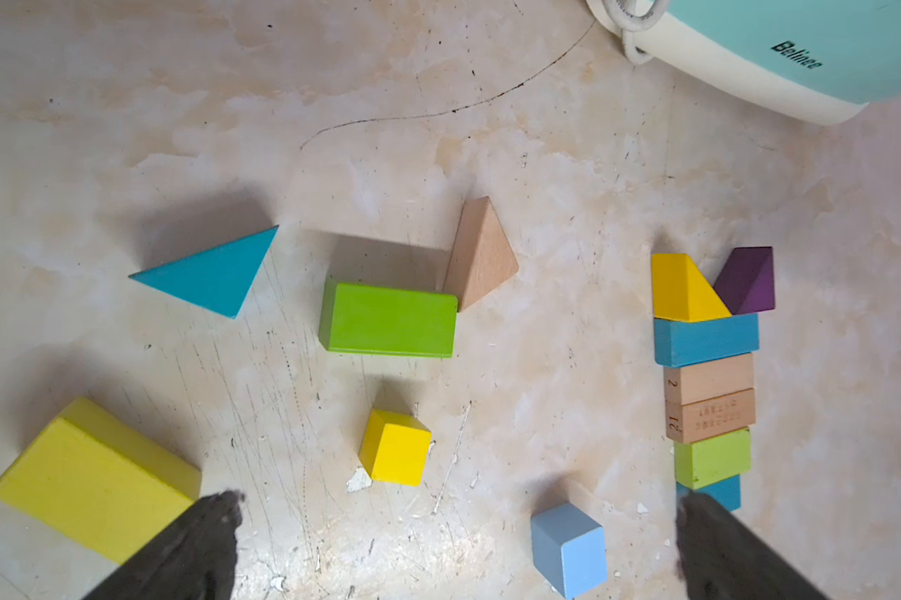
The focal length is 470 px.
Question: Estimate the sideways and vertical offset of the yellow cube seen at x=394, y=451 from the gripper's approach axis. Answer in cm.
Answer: To center the yellow cube seen at x=394, y=451 on the tool axis, the gripper moves 2.5 centimeters left and 8.7 centimeters down.

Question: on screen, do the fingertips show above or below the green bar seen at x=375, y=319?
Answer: In the image, the fingertips are below the green bar seen at x=375, y=319.

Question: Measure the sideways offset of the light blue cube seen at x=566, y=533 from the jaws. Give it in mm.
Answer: To line the gripper up with the light blue cube seen at x=566, y=533, it needs to move 66 millimeters right.

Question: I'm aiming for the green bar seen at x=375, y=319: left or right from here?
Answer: Relative to the end effector, the green bar seen at x=375, y=319 falls on the left.

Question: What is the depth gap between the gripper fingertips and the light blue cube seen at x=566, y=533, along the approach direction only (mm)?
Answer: In the pointing direction, the distance still to close between the jaws and the light blue cube seen at x=566, y=533 is 106 millimeters.

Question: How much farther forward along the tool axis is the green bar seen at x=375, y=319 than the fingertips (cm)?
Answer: Ignoring sideways offset, the green bar seen at x=375, y=319 is ahead of the fingertips along the approach axis by 11.5 centimeters.

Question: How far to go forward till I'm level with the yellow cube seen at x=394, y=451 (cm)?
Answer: To be level with the yellow cube seen at x=394, y=451, the gripper must still advance 9.6 centimeters.

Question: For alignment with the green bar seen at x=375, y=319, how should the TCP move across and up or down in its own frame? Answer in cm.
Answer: To center the green bar seen at x=375, y=319 on the tool axis, the gripper moves 3.3 centimeters left and 3.1 centimeters down.

